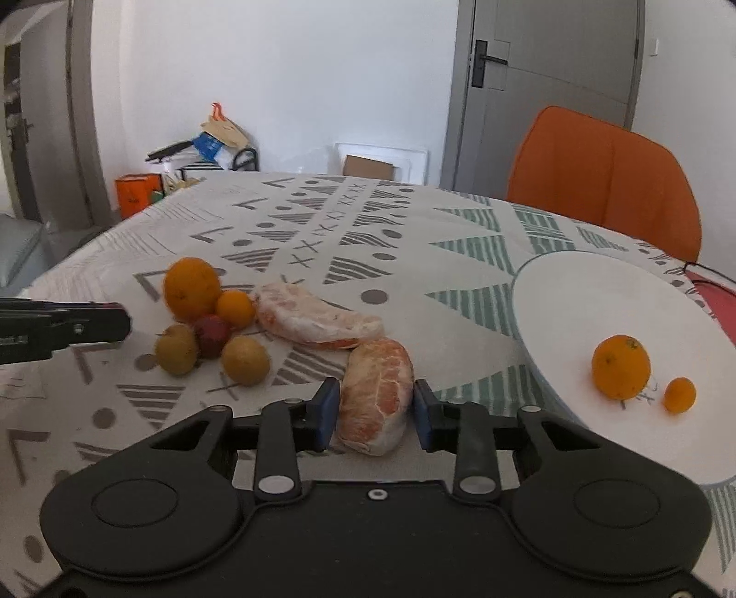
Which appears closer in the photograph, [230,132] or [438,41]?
[438,41]

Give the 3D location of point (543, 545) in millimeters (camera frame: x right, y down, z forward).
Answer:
(25, 37, 38)

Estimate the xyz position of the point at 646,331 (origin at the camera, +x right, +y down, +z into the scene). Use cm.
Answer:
(20.8, 2.1, 20.6)

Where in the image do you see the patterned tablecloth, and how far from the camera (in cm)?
(414,221), 33.7 cm

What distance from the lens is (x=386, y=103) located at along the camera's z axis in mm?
1410

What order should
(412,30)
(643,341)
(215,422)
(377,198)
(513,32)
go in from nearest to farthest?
(215,422)
(643,341)
(377,198)
(513,32)
(412,30)

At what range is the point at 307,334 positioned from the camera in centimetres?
18.6

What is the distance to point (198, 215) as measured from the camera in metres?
0.345

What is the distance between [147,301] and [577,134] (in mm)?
745

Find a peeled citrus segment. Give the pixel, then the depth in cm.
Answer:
[376, 396], 12.5 cm

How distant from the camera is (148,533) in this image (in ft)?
0.119

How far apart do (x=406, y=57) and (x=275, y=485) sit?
1.668m

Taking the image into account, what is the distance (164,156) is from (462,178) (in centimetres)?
165.2

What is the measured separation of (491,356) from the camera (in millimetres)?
195

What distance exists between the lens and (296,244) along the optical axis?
27.6 cm

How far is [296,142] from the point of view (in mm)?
1616

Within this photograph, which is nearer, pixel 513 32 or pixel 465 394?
pixel 465 394

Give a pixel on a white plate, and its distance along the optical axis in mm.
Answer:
[575, 295], 222 mm

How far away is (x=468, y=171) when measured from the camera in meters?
1.497

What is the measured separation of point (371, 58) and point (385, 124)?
1.118ft
